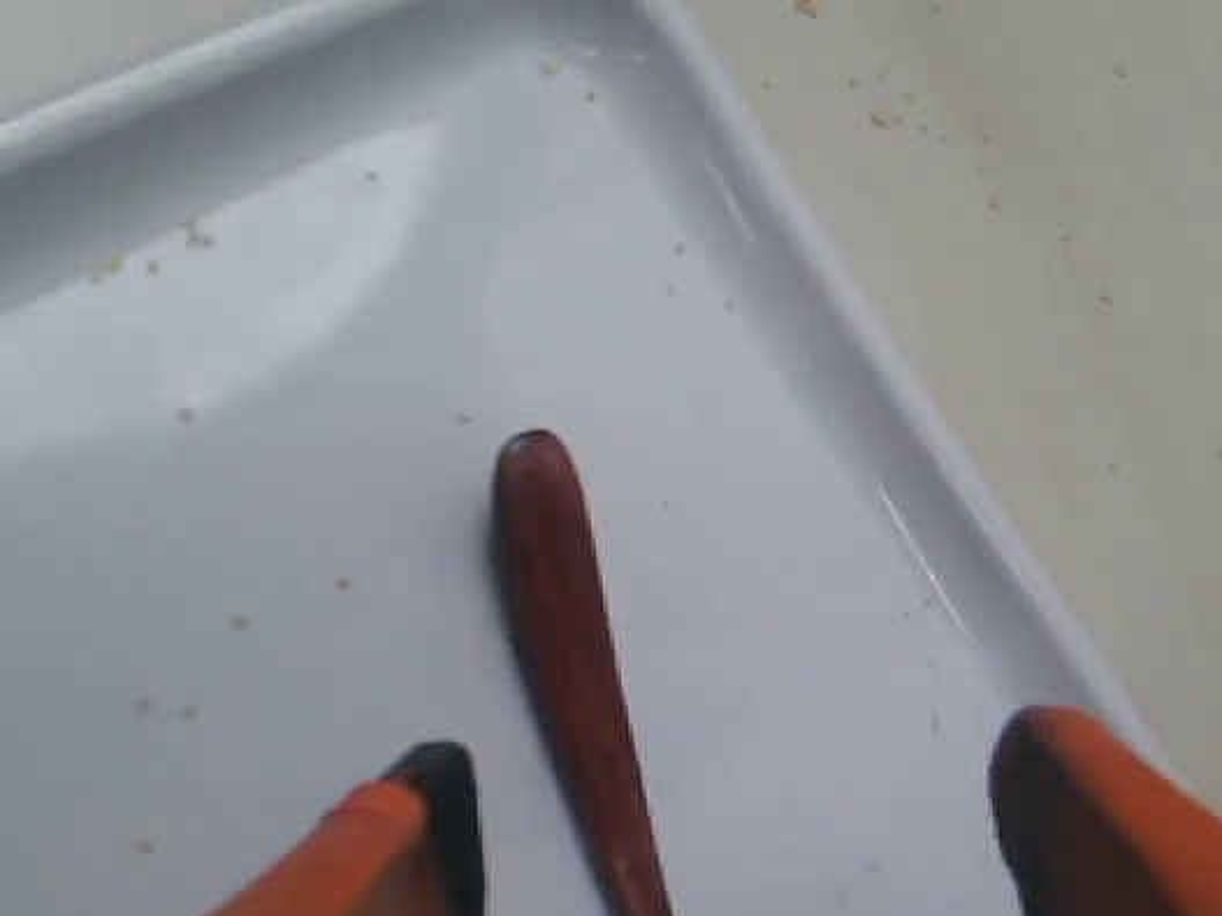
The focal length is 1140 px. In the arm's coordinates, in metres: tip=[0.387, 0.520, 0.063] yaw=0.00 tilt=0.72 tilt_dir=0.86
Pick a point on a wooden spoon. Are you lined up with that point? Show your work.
Wooden spoon: at (571, 627)
Where the gripper would land if lowered straight down: (512, 783)
Offset right in the image ≈ 0.005 m
Offset up in the image ≈ 0.024 m
Image right, in the arm's axes = (cos(yaw), sin(yaw)) = (cos(0.00), sin(0.00)) = (1.000, 0.000)
Image up, in the arm's axes = (-sin(yaw), cos(yaw)) = (0.000, 1.000)
Move = offset right × image right + offset up × image up = 0.005 × (1.000, 0.000) + 0.024 × (0.000, 1.000) = (0.005, 0.024) m
Goal = tip + move = (0.387, 0.520) + (0.005, 0.024) = (0.392, 0.544) m
Length of the move = √(0.005² + 0.024²) = 0.025 m
Lined up (within 0.02 m)? 0.025 ≥ 0.02, so no
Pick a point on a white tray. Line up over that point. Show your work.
White tray: at (279, 349)
Where the gripper would land if lowered straight down: (512, 783)
Offset right in the image ≈ -0.039 m
Offset up in the image ≈ 0.065 m
Image right, in the arm's axes = (cos(yaw), sin(yaw)) = (cos(0.00), sin(0.00)) = (1.000, 0.000)
Image up, in the arm's axes = (-sin(yaw), cos(yaw)) = (0.000, 1.000)
Move = offset right × image right + offset up × image up = -0.039 × (1.000, 0.000) + 0.065 × (0.000, 1.000) = (-0.039, 0.065) m
Goal = tip + move = (0.387, 0.520) + (-0.039, 0.065) = (0.348, 0.585) m
Length of the move = √((-0.039)² + 0.065²) = 0.076 m
Already lined up (within 0.02 m)? 0.076 ≥ 0.02, so no
